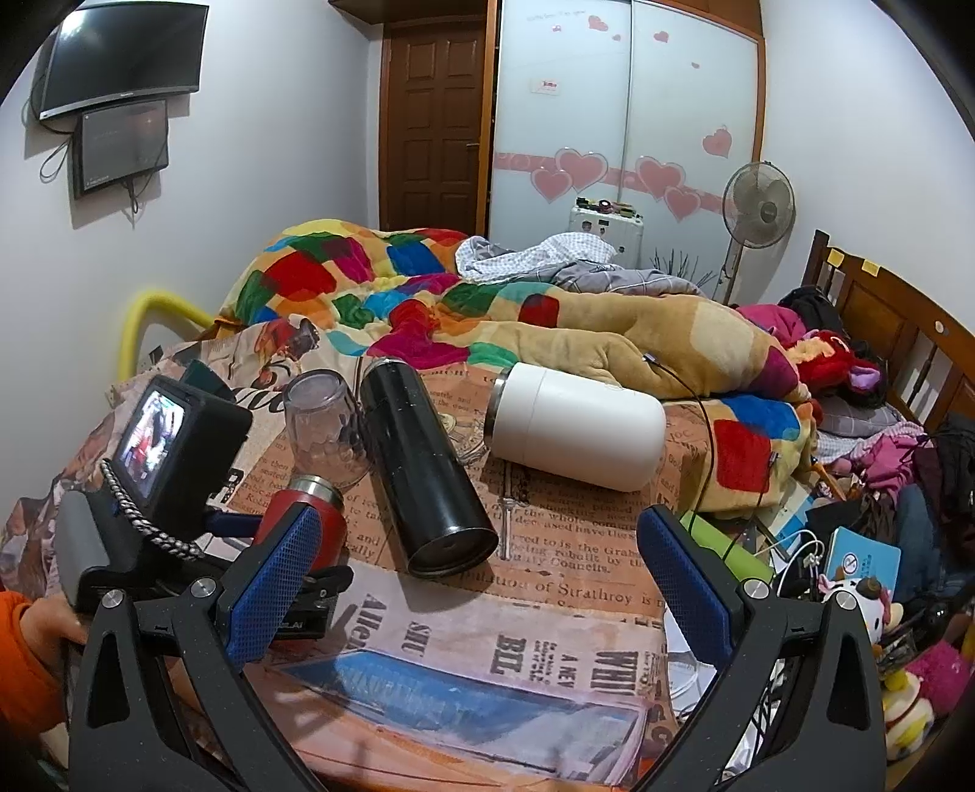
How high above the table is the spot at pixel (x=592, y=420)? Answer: 7.5 centimeters
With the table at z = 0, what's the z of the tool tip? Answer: 14.5 centimeters
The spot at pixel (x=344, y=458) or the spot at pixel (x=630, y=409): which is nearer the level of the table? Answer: the spot at pixel (x=344, y=458)
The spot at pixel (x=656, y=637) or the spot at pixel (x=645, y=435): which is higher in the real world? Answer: the spot at pixel (x=645, y=435)
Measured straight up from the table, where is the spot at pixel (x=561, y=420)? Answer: 7.1 centimeters
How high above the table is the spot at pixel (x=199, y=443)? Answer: 16.9 centimeters
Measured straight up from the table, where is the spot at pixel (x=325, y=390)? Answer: 8.3 centimeters
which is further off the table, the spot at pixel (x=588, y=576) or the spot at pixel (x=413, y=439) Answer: the spot at pixel (x=413, y=439)
